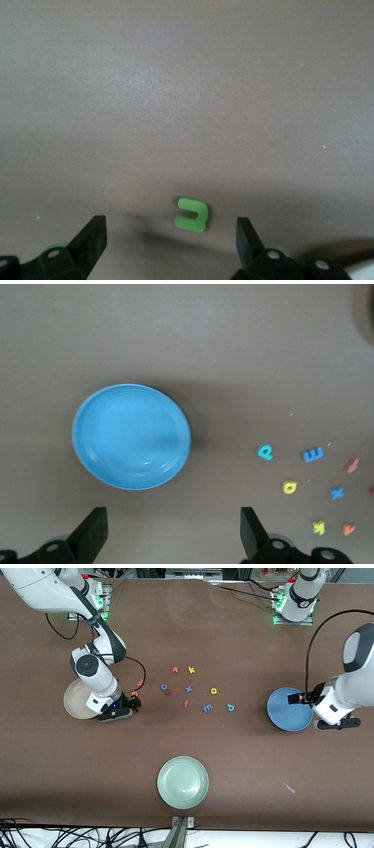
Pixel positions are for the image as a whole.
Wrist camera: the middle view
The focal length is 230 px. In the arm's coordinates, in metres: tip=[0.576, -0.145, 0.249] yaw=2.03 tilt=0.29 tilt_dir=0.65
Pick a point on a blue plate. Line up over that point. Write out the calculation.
Blue plate: pixel (132, 437)
Where the gripper would land: (173, 412)
Error right in the picture ≈ -0.076 m
Error up in the picture ≈ -0.044 m
Picture right, in the arm's axes = (cos(yaw), sin(yaw)) = (cos(2.03), sin(2.03)) = (-0.443, 0.896)
Picture up, in the arm's axes = (-sin(yaw), cos(yaw)) = (-0.896, -0.443)
Move = error right * picture right + error up * picture up = -0.076 * (-0.443, 0.896) + (-0.044) * (-0.896, -0.443) = (0.073, -0.049) m
New position = tip + move = (0.576, -0.145) + (0.073, -0.049) = (0.649, -0.194) m
Length of the move = sqrt(0.073^2 + (-0.049)^2) = 0.088 m
Lined up before moving (within 0.02 m)? 0.088 >= 0.02, so no
